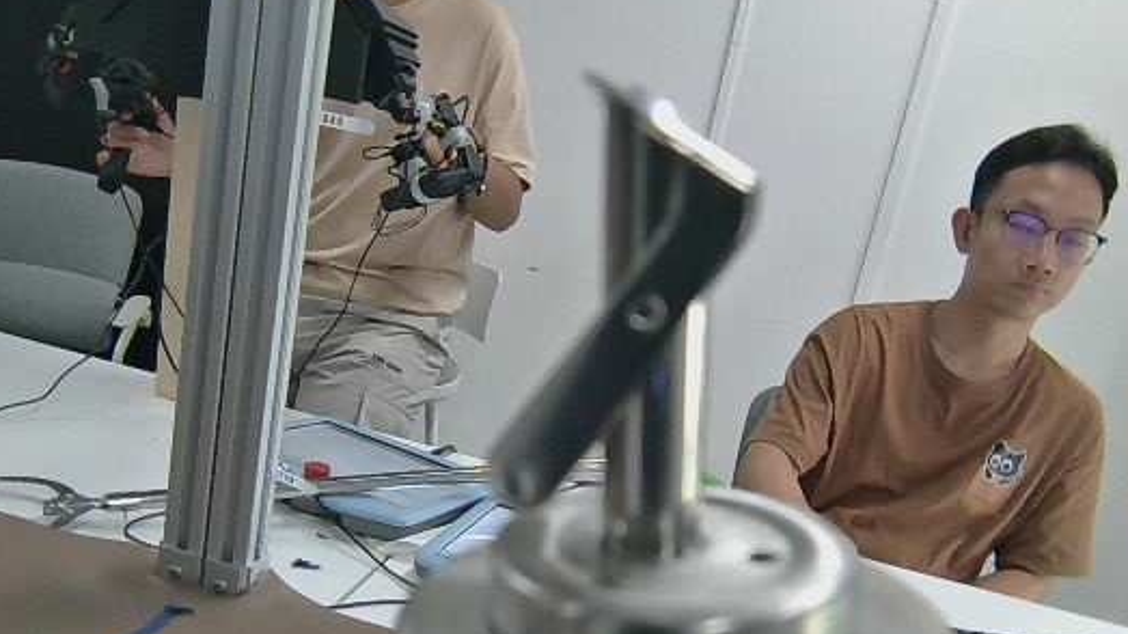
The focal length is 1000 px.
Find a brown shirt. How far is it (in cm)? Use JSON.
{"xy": [943, 471], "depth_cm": 147.2}
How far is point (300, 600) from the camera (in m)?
0.670
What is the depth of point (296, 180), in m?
0.586
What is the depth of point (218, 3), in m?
0.562
